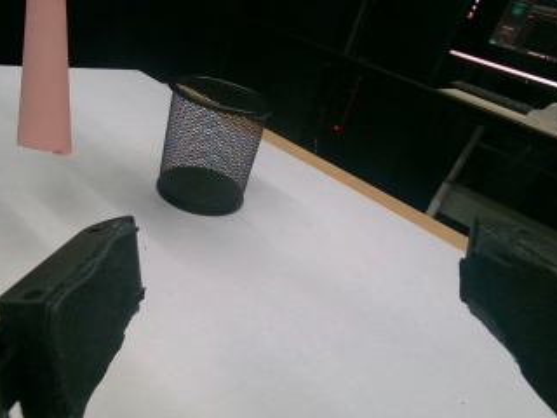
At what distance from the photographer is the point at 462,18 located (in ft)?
4.67

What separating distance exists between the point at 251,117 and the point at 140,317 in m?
0.17

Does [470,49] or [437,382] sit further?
[470,49]

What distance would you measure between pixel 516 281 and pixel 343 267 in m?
0.25

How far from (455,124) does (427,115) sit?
12.2cm

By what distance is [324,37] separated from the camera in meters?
1.68

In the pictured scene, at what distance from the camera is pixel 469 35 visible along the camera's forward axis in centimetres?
147.7

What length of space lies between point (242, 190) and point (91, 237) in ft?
0.89

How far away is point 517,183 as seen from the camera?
163.7cm

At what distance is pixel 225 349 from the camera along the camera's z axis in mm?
215

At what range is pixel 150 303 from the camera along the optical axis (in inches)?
8.96

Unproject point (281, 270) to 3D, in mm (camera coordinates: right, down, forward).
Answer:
(2, 48, 294)

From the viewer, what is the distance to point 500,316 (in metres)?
0.08

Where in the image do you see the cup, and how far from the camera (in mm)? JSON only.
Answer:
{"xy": [213, 145], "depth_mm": 301}

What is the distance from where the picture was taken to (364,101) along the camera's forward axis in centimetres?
182.9

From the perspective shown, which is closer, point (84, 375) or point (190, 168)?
point (84, 375)

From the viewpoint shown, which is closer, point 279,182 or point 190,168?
point 190,168

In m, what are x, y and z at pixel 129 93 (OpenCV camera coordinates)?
(-0.221, -0.172, 0.553)
